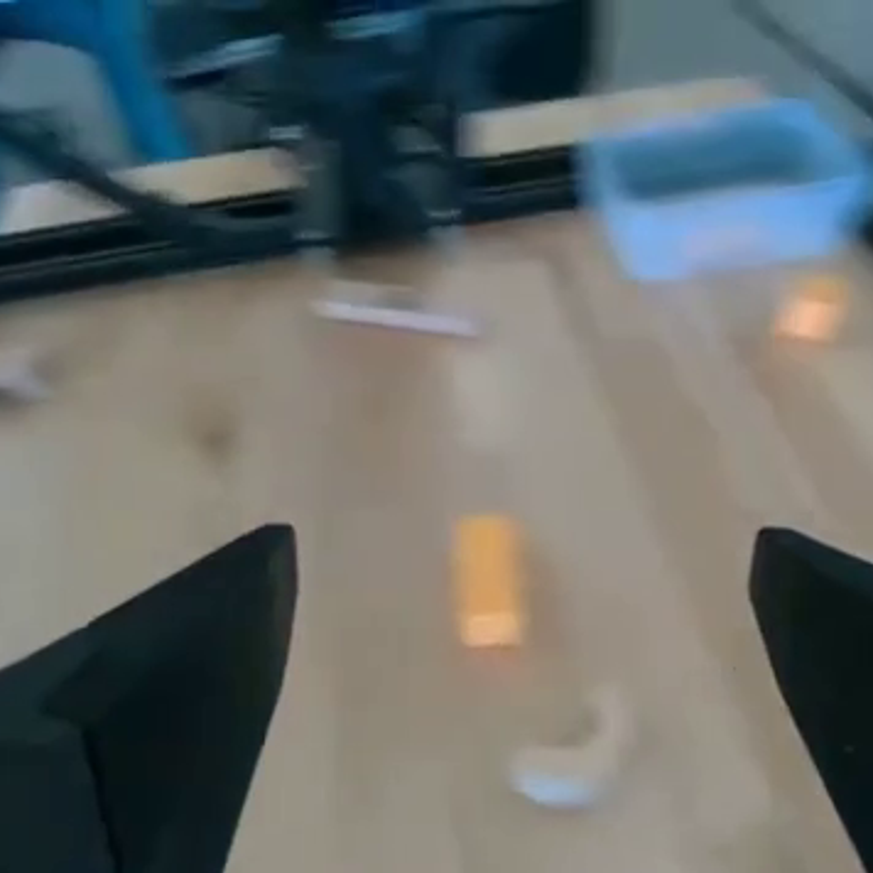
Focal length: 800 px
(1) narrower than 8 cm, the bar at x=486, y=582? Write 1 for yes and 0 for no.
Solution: 1
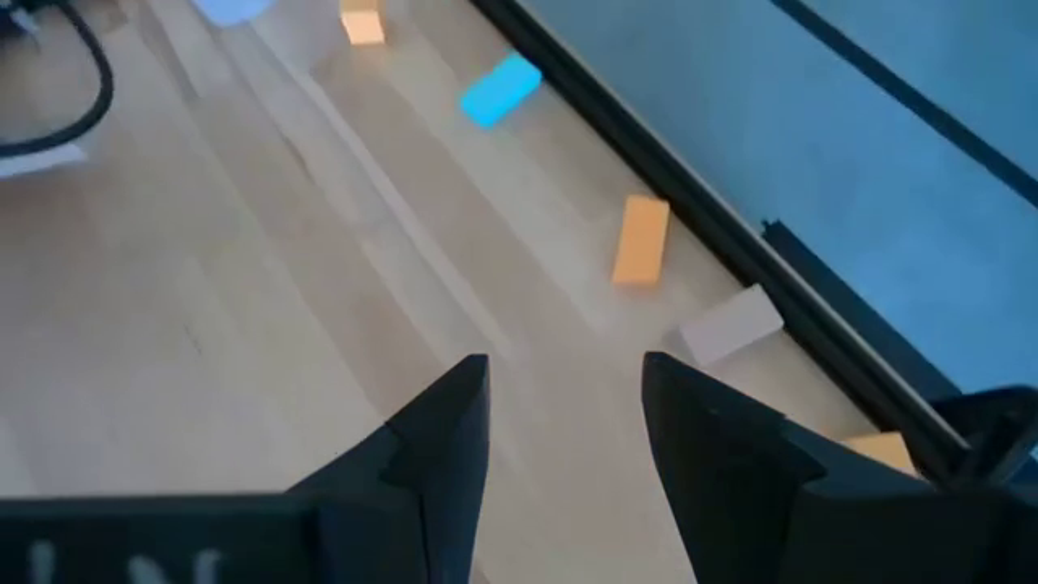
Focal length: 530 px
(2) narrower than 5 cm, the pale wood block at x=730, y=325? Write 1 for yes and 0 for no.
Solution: 1
